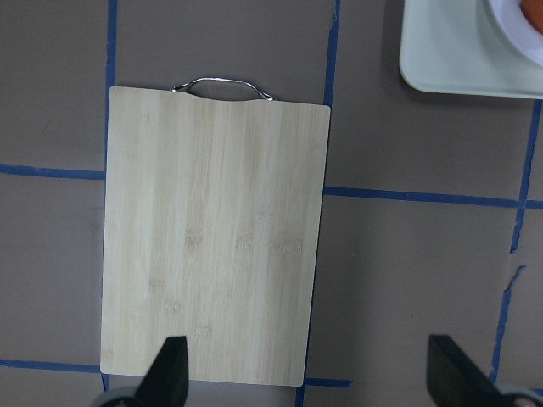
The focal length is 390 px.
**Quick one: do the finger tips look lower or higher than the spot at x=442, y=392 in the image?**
Higher.

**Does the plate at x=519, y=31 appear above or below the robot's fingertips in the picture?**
Above.

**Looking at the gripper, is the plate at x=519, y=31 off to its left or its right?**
Right.

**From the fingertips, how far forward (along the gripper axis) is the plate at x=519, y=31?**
0.299 meters.

